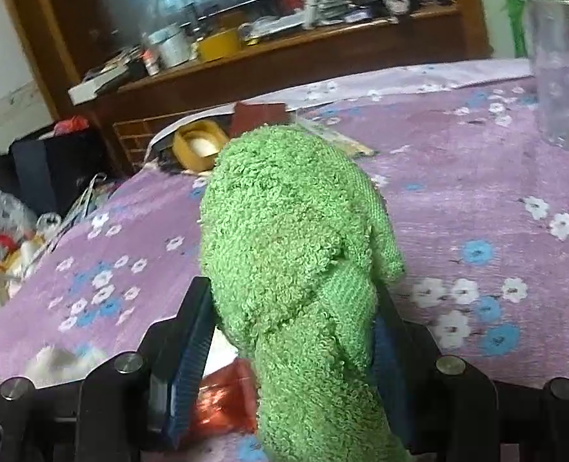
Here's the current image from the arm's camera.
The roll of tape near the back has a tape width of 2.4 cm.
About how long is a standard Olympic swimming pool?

A standard Olympic swimming pool is 50 metres long.

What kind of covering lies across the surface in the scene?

It is a purple cloth printed with white and blue flowers.

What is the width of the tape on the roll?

2.4 cm

The surface at (113,234) is how far from the camera? (Unit: inches)

The depth is 18.1 inches.

Ranking the surface at (211,138) and the surface at (332,241) by distance from the camera, which comes out farther?

The surface at (211,138), by depth.

Find the distance between the green towel at pixel (299,275) and the camera. (Unit: inches)

The green towel at pixel (299,275) sits about 3.9 inches away.

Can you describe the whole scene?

A gripper with dark fingers holds a fuzzy green cloth above a purple floral covering. A shiny reddish packet lies behind the cloth, and a yellow roll of tape sits farther back. Beyond the covering there is a wooden shelf with assorted items on it.

Depth reading at the reddish-brown snack packet at pixel (222,404)? (Unit: inches)

I'd estimate 8.0 inches.

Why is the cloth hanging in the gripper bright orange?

The cloth in the gripper is actually green, not orange.

